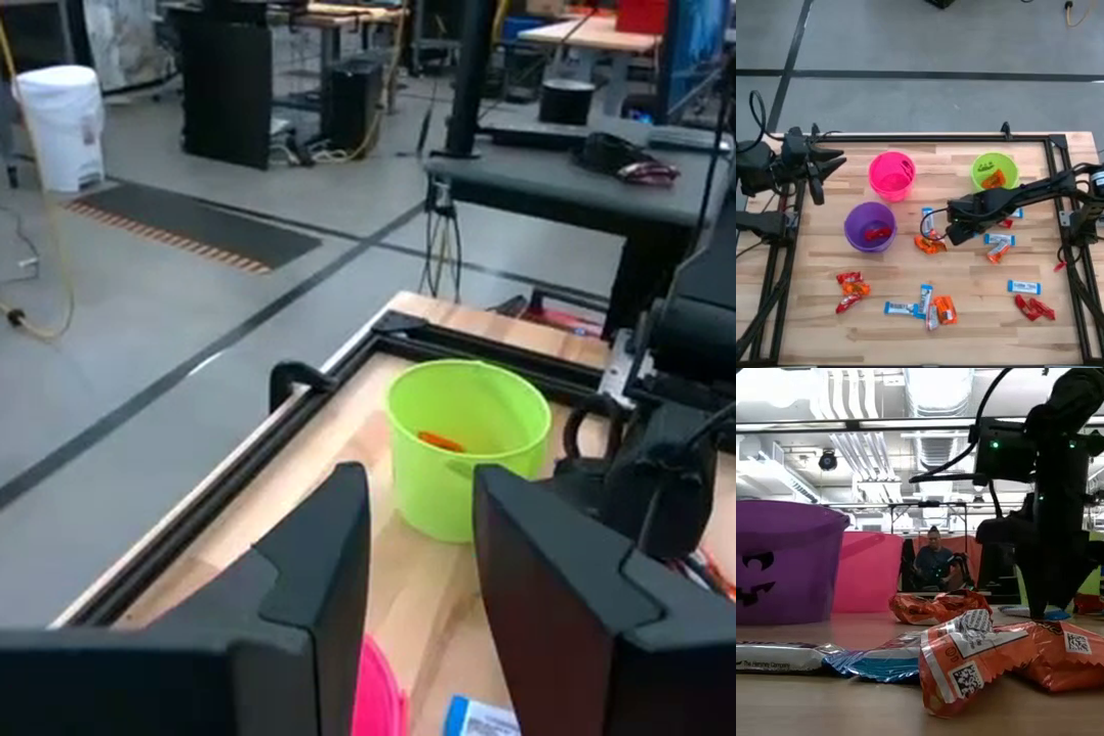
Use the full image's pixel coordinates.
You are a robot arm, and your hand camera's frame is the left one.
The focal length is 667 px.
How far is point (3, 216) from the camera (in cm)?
354.4
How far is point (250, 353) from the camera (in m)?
2.486
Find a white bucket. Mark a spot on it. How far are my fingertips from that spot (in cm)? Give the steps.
Where the fingertips would meet: pixel (424, 490), depth ≈ 11.0 cm
White bucket: pixel (60, 124), depth ≈ 365.8 cm
Forward = object depth - fingertip depth = 365.8 - 11.0 = 354.8 cm
Right of the fingertips ≈ -168.5 cm
Down from the fingertips ≈ -141.2 cm
Total distance = √(forward² + right² + down²) = √(354.8² + (-168.5)² + (-141.2)²) = 417.4 cm
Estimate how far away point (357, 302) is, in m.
2.860
